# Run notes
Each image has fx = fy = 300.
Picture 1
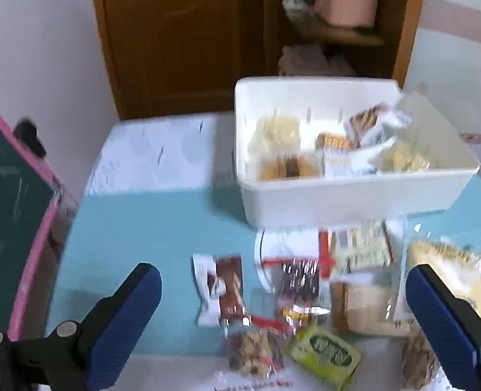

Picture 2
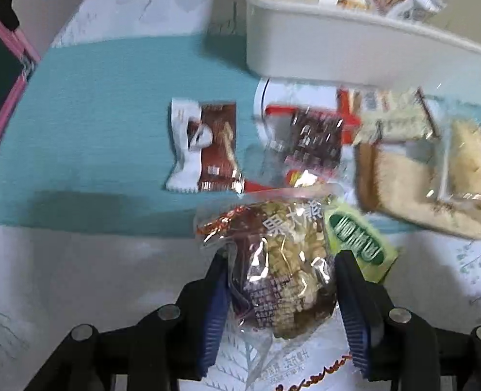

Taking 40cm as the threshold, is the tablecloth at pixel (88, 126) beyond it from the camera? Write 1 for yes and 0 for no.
0
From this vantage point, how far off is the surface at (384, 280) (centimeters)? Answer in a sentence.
The surface at (384, 280) is at a depth of 18.1cm.
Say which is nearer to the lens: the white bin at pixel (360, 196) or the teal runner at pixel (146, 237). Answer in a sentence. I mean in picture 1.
Out of the white bin at pixel (360, 196) and the teal runner at pixel (146, 237), closest to the camera is the white bin.
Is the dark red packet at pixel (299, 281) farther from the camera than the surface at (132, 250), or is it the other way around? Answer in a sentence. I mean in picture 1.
Of the dark red packet at pixel (299, 281) and the surface at (132, 250), the one sitting further away is the surface at (132, 250).
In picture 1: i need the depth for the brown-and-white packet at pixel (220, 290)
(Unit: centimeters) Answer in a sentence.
The camera sees the brown-and-white packet at pixel (220, 290) at a depth of 29.3cm.
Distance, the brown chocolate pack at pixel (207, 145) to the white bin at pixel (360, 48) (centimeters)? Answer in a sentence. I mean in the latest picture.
The actual distance between the brown chocolate pack at pixel (207, 145) and the white bin at pixel (360, 48) is close to 15.1cm.
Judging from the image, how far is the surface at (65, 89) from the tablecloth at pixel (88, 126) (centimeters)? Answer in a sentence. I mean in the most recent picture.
The vector from the surface at (65, 89) to the tablecloth at pixel (88, 126) has a length of 6.9cm.
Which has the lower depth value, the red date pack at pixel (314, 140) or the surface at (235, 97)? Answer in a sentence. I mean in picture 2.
Between the red date pack at pixel (314, 140) and the surface at (235, 97), the one more in the foreground is the red date pack at pixel (314, 140).
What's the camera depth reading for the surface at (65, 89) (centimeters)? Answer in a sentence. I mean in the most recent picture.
Looking through the camera, the surface at (65, 89) is about 25.3cm away.
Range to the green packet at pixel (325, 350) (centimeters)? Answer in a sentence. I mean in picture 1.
The green packet at pixel (325, 350) sits 23.8cm from the camera.
